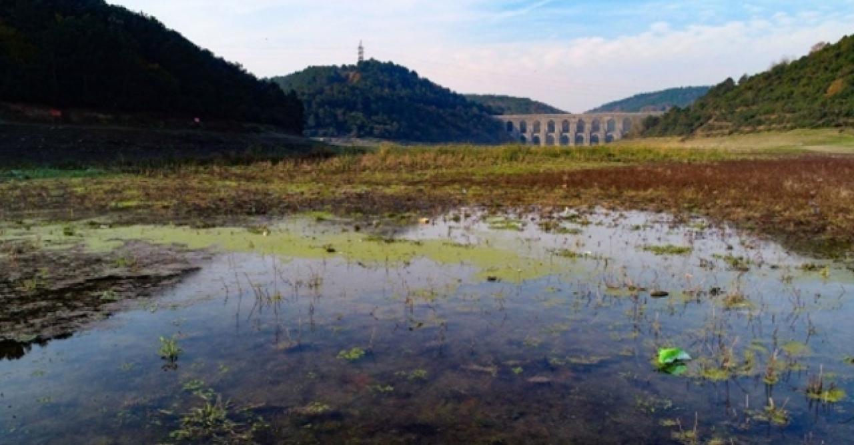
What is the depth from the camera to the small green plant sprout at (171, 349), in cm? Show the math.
Opposite edges: (169, 337), (170, 362)
Real size parallel to the image plane ~ 23.8 cm
Apparent size = sqrt((170 - 169)**2 + (362 - 337)**2) = 25 px
Focal length ~ 590 px
Distance = focal length * real size / apparent size = 590 * 23.8 / 25 = 561.7 cm
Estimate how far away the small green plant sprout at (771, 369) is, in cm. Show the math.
Opposite edges: (777, 349), (769, 385)
Real size parallel to the image plane ~ 32.0 cm
Apparent size = sqrt((777 - 769)**2 + (385 - 349)**2) = 37 px
Distance = focal length * real size / apparent size = 590 * 32.0 / 37 = 510.3 cm
